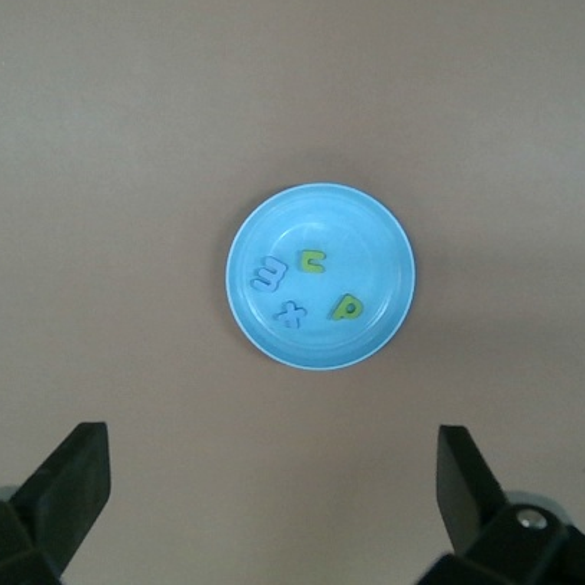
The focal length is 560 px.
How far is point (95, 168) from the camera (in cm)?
58.2
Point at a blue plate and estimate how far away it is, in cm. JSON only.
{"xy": [321, 262], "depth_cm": 60.6}
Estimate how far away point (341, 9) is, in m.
0.584
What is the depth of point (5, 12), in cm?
55.8
